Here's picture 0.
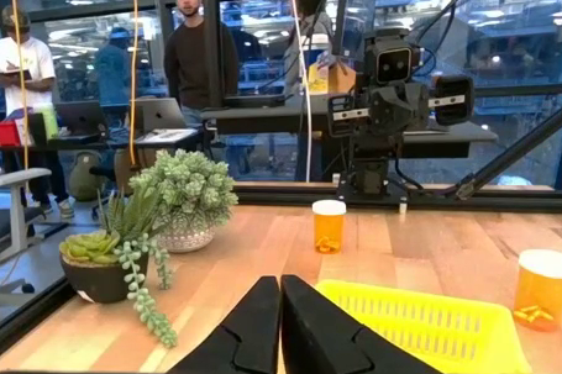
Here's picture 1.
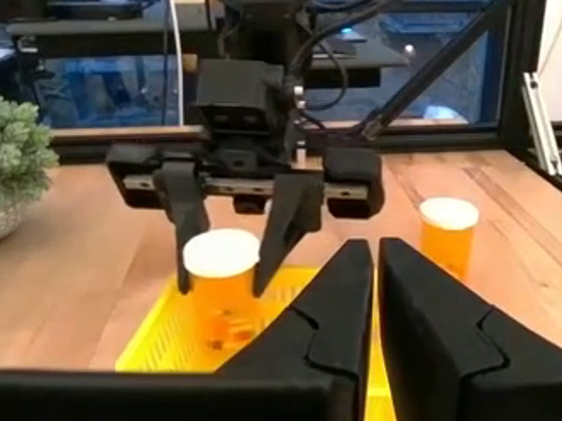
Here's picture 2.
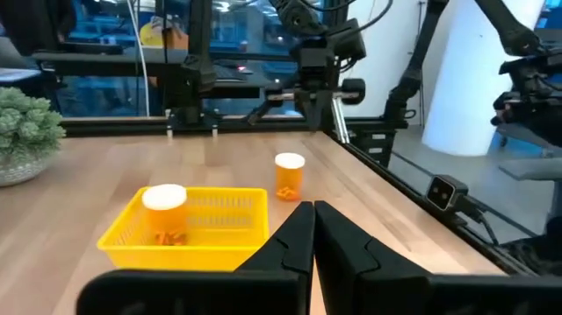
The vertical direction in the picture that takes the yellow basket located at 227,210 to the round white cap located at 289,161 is up.
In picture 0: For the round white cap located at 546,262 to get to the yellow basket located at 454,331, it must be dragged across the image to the left.
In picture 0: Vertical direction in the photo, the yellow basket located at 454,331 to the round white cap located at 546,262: up.
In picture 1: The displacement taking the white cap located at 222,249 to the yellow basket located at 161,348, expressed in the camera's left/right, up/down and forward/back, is 3 cm left, 5 cm down and 3 cm back.
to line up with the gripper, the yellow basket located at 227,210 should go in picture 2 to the right.
